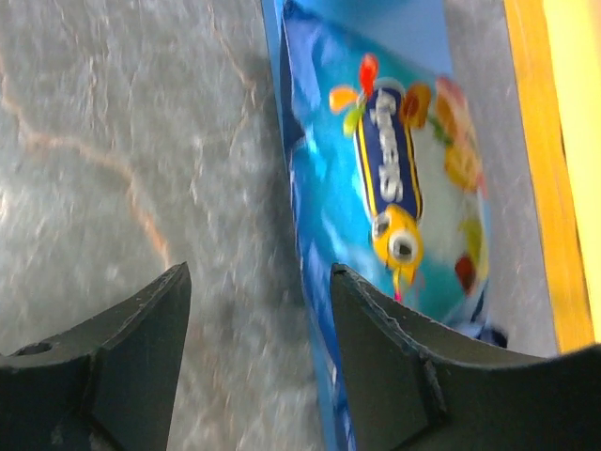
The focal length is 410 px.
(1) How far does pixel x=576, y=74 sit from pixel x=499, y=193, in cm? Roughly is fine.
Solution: About 31 centimetres.
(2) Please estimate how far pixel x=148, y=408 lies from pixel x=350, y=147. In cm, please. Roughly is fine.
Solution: My estimate is 18 centimetres.
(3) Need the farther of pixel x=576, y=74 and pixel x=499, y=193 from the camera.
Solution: The more distant is pixel x=499, y=193.
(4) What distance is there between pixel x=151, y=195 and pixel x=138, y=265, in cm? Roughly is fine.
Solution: It's about 3 centimetres.
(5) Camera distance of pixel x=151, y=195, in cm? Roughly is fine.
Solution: It's roughly 19 centimetres from the lens.
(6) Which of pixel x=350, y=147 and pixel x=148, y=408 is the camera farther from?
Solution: Farther: pixel x=350, y=147
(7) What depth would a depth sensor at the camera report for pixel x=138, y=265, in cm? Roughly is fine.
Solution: 18 centimetres from the camera.
